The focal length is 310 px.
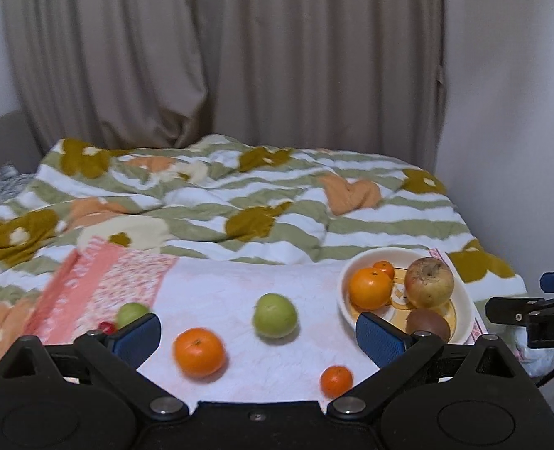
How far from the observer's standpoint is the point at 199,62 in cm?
118.9

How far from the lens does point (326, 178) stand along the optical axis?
105.0 cm

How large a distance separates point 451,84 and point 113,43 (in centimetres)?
152.0

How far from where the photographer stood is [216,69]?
1.28m

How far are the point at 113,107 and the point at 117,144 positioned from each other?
19.7 cm

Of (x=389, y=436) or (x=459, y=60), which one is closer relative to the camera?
(x=389, y=436)

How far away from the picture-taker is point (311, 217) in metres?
0.88

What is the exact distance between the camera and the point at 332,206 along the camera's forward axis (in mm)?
947

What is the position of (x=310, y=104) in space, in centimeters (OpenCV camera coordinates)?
(16.6, -57.8, 140.5)

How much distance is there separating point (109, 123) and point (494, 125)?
5.444ft

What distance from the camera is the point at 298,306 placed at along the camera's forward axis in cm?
41.3

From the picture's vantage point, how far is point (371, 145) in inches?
59.89

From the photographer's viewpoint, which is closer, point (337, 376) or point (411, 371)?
point (411, 371)

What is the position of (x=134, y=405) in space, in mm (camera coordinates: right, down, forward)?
(-32, 41, 56)

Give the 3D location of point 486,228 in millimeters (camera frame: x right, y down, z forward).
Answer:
(790, -2, 973)

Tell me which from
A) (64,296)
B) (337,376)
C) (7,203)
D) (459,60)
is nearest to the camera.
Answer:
(337,376)

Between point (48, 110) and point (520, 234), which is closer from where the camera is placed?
point (520, 234)

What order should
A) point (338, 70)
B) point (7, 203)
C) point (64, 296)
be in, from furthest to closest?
point (338, 70)
point (7, 203)
point (64, 296)

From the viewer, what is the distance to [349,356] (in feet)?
1.13

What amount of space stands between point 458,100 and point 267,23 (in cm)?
89.4

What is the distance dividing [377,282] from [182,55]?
124.4 cm

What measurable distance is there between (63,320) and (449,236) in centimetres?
97.9

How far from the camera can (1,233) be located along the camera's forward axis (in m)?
0.73
